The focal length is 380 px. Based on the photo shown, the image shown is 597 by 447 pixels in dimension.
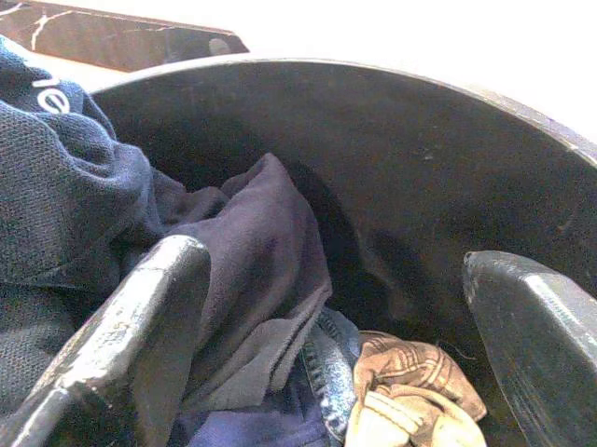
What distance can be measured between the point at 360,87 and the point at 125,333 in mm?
165

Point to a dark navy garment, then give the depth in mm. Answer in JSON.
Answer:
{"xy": [65, 176], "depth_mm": 97}

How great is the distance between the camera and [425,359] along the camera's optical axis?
0.686ft

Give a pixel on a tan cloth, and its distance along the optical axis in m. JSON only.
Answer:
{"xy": [410, 383], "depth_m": 0.205}

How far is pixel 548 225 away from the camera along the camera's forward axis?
0.560 ft

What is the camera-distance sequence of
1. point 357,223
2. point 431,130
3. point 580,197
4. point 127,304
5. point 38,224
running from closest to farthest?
point 127,304
point 38,224
point 580,197
point 431,130
point 357,223

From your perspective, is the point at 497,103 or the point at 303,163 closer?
the point at 497,103

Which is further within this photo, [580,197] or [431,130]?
[431,130]

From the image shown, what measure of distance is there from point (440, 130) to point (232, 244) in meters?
0.12

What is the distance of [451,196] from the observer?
0.677 feet

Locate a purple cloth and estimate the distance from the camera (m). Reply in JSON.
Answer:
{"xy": [262, 252], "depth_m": 0.174}

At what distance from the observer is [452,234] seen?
8.59 inches

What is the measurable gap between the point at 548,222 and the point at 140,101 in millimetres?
203

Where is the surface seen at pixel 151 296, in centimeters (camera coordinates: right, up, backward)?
(-2.7, -1.3, -6.7)

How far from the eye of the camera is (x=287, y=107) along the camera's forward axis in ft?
0.67

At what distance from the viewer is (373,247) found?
0.26 metres

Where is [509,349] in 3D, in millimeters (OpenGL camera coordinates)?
(44, -27, -79)

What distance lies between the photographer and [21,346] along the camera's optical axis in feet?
0.30

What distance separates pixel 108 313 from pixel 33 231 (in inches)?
1.88

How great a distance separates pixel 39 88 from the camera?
119 millimetres
